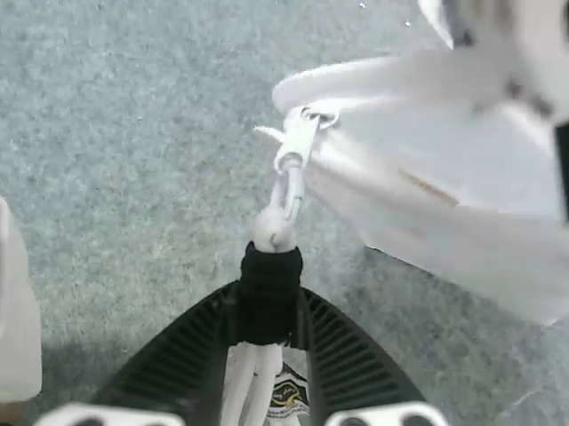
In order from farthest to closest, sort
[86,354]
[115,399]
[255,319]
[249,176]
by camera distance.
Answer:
[249,176] > [86,354] > [255,319] > [115,399]

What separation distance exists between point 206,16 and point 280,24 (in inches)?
3.18

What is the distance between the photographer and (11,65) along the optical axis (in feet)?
0.937

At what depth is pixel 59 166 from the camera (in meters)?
0.250

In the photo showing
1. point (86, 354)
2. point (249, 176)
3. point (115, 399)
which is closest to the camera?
point (115, 399)

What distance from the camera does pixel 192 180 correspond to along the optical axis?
0.269 m

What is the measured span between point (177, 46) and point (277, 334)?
1.028 feet

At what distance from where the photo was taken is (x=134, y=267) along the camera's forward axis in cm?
22.5

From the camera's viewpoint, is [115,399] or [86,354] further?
[86,354]

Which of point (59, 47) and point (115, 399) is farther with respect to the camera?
point (59, 47)

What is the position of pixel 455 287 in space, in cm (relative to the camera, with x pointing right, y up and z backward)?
(11.2, -5.1, -27.7)

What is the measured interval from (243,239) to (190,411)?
6.92 inches

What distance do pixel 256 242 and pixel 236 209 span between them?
0.475 feet

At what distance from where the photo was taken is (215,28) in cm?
38.9

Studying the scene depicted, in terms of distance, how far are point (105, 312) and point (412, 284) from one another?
0.187 meters

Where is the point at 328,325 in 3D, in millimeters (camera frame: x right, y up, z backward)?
(10, -31, -110)

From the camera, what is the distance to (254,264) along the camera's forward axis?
4.69 inches

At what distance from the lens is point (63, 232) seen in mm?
225

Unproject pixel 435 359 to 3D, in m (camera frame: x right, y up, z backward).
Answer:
(0.087, -0.089, -0.244)

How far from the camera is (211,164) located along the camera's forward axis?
284 mm

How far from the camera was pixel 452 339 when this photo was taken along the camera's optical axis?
0.837 feet

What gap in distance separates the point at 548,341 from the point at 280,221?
0.255m
